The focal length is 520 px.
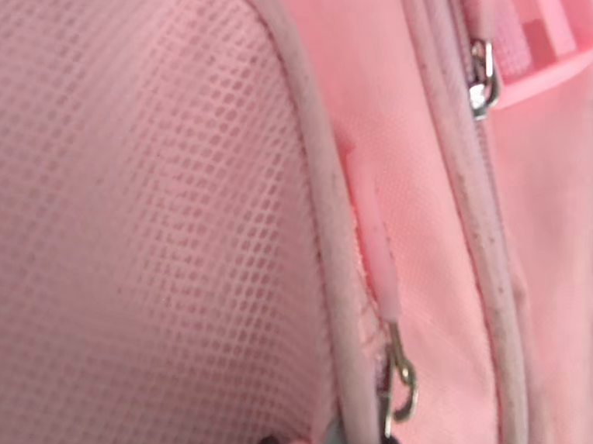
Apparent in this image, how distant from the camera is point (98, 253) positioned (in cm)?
9.5

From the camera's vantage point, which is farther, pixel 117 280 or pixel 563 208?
pixel 563 208

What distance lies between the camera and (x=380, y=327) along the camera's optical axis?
0.342 feet

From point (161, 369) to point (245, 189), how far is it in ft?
0.110

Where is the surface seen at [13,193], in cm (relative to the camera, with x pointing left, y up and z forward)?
(4.7, 0.5, 9.0)

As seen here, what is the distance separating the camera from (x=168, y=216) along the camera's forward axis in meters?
0.097

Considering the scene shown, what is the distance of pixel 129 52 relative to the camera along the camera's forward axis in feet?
0.297

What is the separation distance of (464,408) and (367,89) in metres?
0.066

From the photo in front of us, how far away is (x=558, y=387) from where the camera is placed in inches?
4.89

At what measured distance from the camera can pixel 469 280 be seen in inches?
4.19

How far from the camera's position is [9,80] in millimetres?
87

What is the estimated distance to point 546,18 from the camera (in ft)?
0.346

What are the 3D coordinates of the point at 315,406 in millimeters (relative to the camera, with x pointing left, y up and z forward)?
(-4, -30, 97)

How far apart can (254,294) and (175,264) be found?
1.5cm

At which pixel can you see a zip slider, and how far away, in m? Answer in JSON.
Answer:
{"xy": [398, 386], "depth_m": 0.108}

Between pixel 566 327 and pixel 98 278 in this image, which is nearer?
pixel 98 278

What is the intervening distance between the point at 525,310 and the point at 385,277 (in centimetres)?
3.7
